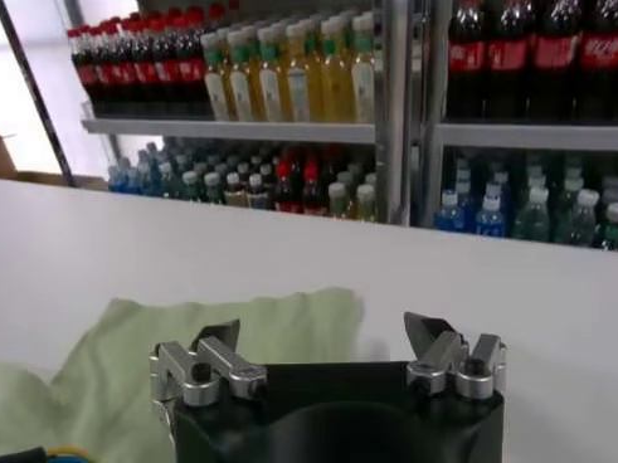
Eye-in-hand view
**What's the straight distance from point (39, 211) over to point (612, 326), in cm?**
54.1

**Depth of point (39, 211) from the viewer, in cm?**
47.3

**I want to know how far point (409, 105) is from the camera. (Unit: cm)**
72.2

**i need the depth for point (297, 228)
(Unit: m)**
0.373

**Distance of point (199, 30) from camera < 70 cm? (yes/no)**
No

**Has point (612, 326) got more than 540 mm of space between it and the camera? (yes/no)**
No

